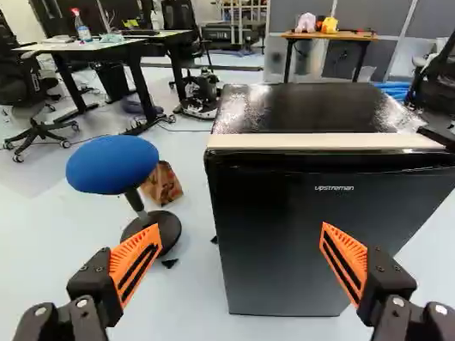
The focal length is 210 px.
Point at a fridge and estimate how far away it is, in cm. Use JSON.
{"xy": [286, 197], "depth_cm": 39.5}
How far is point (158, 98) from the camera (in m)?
2.878
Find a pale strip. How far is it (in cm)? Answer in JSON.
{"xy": [324, 142], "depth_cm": 37.6}
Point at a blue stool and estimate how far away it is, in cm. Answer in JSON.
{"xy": [112, 164], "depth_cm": 68.5}
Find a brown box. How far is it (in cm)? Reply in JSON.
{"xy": [162, 184], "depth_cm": 125.0}
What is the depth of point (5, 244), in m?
1.165
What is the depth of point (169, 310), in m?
0.898
